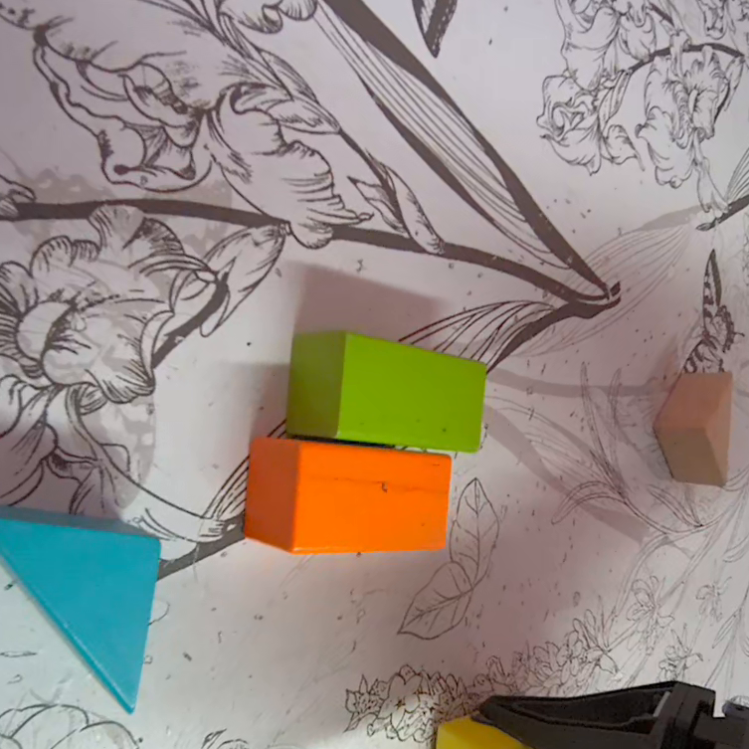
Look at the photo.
Q: Turn this picture upside down. Is the tan wedge at 695,426 then on the left or right of the teal triangle at 76,583?
(1) left
(2) right
A: (1)
Q: Scanning the image like a line of English text, which would you come to first, the tan wedge at 695,426 or the green block at 384,391?
(1) the green block
(2) the tan wedge
A: (1)
Q: If the teal triangle at 76,583 were knocked straight sideways toward the farther of the photo's left and right edges, which edge would it head for, left or right?
(1) left
(2) right
A: (2)
Q: If a robot cleared objects in order of distance from the camera, nearest first, would the green block at 384,391 be cleared before the tan wedge at 695,426?
(1) no
(2) yes
A: (2)
Q: In a camera coordinate system whose z axis points into the scene, would the tan wedge at 695,426 sit at a higher z than the green block at 384,391?
(1) no
(2) yes
A: (2)
